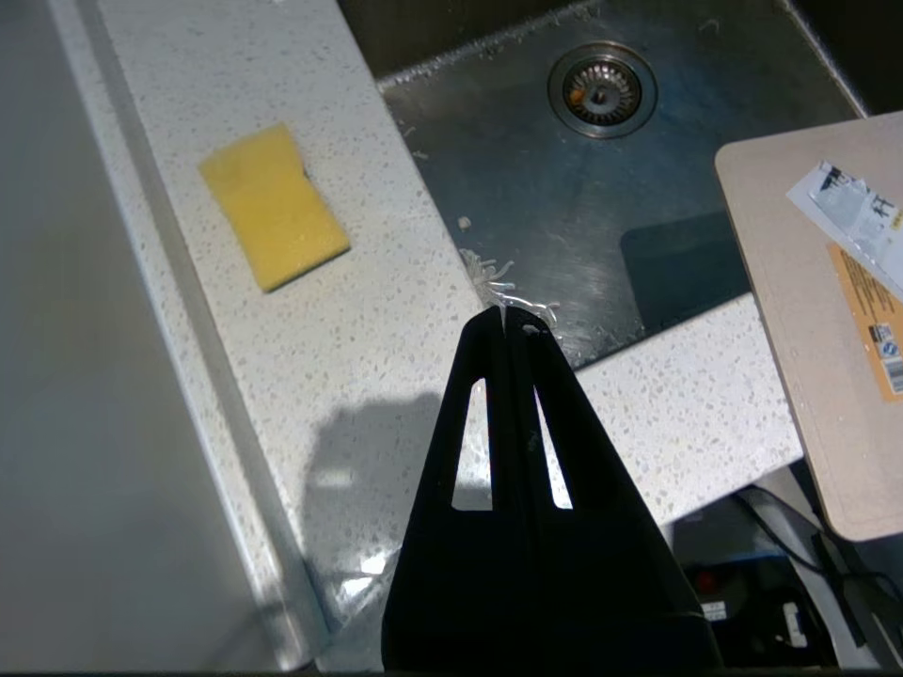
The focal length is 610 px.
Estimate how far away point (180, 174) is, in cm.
38.4
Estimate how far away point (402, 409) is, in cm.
35.0
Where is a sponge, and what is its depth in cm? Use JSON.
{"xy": [289, 231], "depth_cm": 35.8}
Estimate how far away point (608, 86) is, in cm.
65.6
